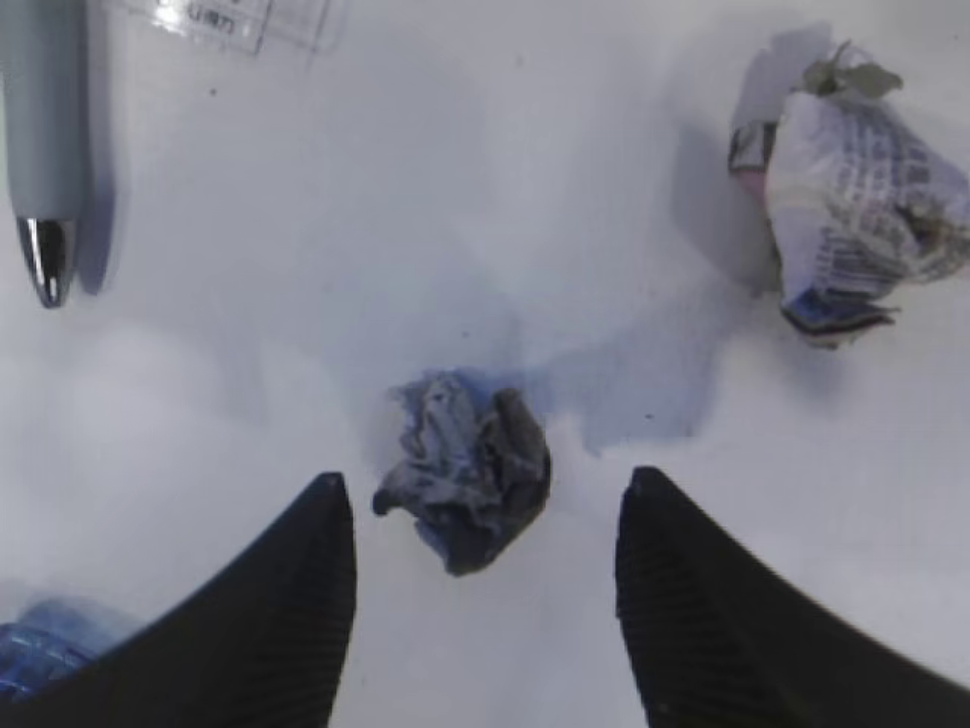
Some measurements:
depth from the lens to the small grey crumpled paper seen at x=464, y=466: 12 centimeters
